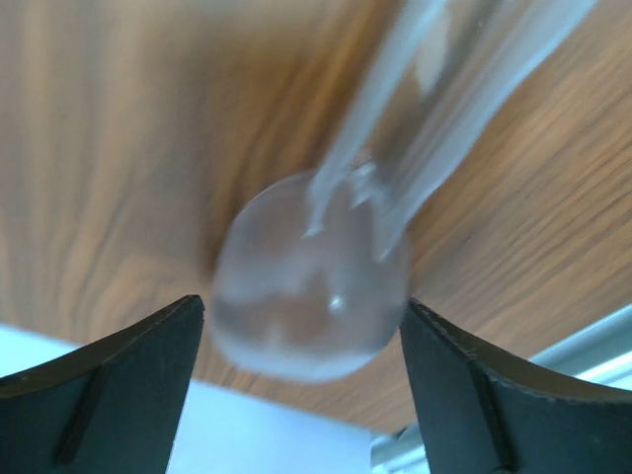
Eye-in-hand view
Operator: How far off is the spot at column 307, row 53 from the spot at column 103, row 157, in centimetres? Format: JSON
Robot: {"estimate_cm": 7}
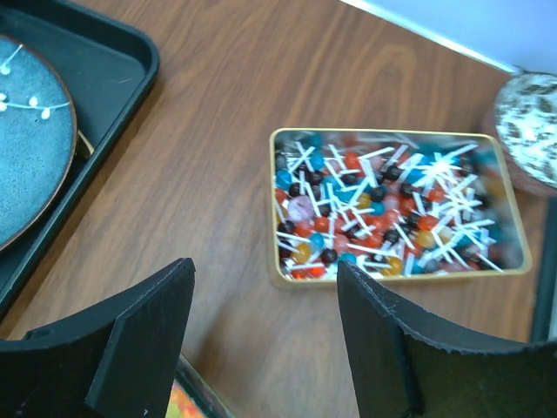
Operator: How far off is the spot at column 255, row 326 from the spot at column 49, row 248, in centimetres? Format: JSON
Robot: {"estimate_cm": 17}
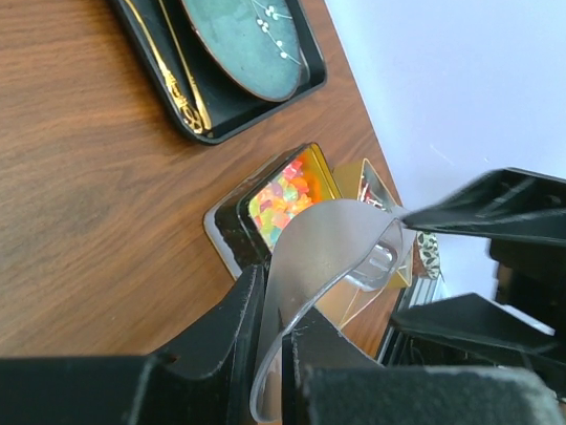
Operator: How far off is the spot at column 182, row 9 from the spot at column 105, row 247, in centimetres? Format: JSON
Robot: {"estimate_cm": 25}
